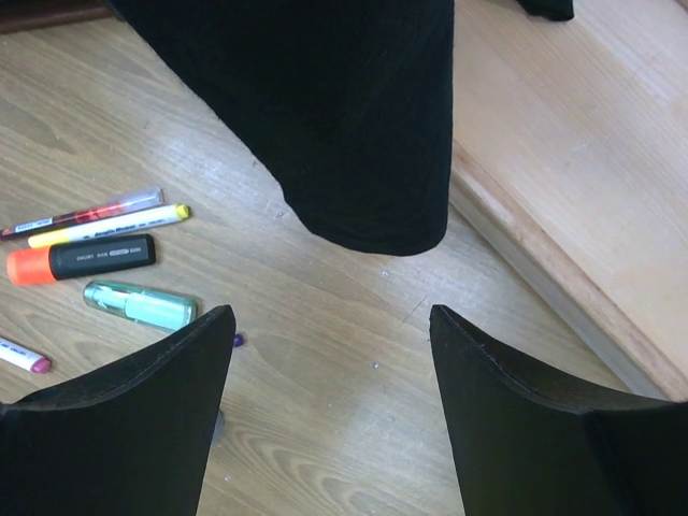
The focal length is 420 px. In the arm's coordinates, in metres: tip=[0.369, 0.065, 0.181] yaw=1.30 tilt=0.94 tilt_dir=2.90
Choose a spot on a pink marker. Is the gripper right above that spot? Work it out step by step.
Pink marker: pixel (17, 355)
Where the gripper would land: (347, 302)
Offset right in the image ≈ -0.250 m
Offset up in the image ≈ -0.037 m
Image right, in the arm's axes = (cos(yaw), sin(yaw)) = (cos(1.30), sin(1.30)) = (0.267, 0.964)
Image up, in the arm's axes = (-sin(yaw), cos(yaw)) = (-0.964, 0.267)
Move = offset right * image right + offset up * image up = -0.250 * (0.267, 0.964) + (-0.037) * (-0.964, 0.267) = (-0.031, -0.251) m
New position = tip + move = (0.369, 0.065) + (-0.031, -0.251) = (0.338, -0.186) m
Length of the move = sqrt((-0.031)^2 + (-0.251)^2) = 0.253 m
Lined up (within 0.02 m)? 0.253 >= 0.02, so no
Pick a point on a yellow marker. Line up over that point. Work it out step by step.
Yellow marker: pixel (168, 214)
Where the gripper would land: (347, 302)
Offset right in the image ≈ -0.134 m
Offset up in the image ≈ 0.067 m
Image right, in the arm's axes = (cos(yaw), sin(yaw)) = (cos(1.30), sin(1.30)) = (0.267, 0.964)
Image up, in the arm's axes = (-sin(yaw), cos(yaw)) = (-0.964, 0.267)
Move = offset right * image right + offset up * image up = -0.134 * (0.267, 0.964) + 0.067 * (-0.964, 0.267) = (-0.100, -0.111) m
New position = tip + move = (0.369, 0.065) + (-0.100, -0.111) = (0.269, -0.046) m
Length of the move = sqrt((-0.100)^2 + (-0.111)^2) = 0.149 m
Already lined up (within 0.02 m)? 0.149 >= 0.02, so no
